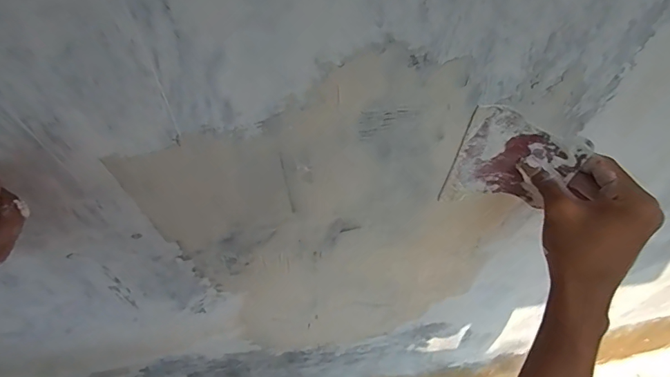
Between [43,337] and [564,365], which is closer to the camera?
[564,365]

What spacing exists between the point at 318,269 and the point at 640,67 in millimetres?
369

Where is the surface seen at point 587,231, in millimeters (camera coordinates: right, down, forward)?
(200, 34, 310)

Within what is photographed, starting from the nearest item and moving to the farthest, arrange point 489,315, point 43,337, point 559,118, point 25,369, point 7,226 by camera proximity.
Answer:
point 7,226 → point 559,118 → point 43,337 → point 25,369 → point 489,315

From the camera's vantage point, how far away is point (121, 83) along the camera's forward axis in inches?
9.52

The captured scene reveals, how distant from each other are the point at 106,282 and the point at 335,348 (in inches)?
17.00

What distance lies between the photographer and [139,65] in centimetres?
23.6

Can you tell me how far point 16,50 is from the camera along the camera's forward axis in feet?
0.70

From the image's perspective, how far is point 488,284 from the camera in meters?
0.63

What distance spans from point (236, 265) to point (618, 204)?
0.36 m

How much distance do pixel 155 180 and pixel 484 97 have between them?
0.888ft

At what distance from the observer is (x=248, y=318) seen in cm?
55.9

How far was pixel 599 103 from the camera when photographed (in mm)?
347

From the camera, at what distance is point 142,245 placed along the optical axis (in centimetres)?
37.3

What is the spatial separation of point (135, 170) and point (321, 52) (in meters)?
0.17

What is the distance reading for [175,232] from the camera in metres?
0.37

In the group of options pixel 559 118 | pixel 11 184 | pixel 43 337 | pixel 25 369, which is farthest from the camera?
pixel 25 369

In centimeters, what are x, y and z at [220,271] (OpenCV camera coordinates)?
(-12.8, 9.3, 43.9)

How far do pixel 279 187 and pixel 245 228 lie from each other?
0.07 metres

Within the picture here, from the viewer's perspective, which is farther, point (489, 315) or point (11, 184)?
point (489, 315)

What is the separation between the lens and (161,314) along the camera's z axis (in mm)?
489

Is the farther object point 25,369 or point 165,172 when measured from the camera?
point 25,369

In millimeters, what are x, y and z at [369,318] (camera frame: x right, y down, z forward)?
(56, 212, 638)
